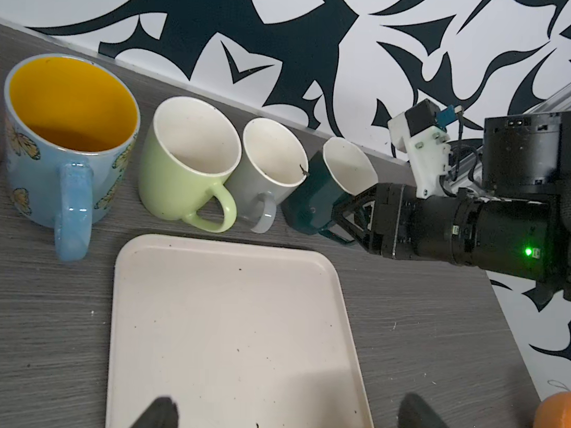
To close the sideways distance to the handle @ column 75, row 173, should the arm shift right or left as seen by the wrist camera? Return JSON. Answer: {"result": "left"}
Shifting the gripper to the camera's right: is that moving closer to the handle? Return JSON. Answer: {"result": "no"}
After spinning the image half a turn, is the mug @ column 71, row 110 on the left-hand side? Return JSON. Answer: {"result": "no"}
